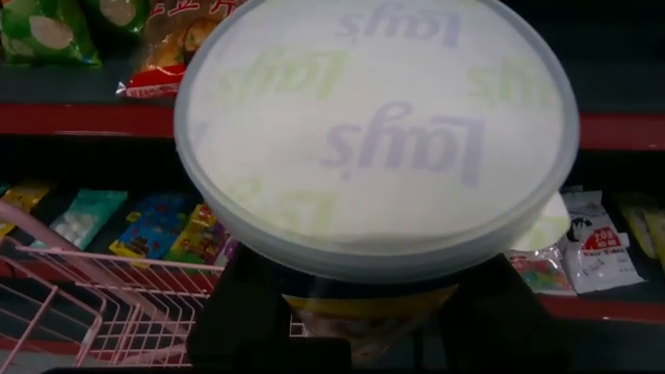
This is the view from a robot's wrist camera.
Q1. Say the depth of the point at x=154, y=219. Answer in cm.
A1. 78.6 cm

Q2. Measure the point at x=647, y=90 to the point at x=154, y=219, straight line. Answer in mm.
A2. 897 mm

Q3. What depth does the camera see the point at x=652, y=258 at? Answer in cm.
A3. 69.9 cm

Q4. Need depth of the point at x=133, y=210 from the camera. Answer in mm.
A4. 823 mm

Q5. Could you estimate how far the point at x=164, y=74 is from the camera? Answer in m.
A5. 0.423 m

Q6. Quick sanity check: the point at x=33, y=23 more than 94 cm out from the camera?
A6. no

